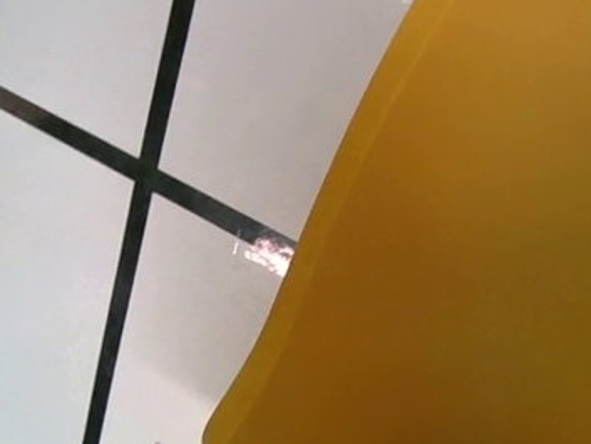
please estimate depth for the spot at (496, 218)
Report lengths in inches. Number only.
3.1
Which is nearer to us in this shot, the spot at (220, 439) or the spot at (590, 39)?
spot at (590, 39)
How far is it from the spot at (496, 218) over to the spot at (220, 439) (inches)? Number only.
2.3
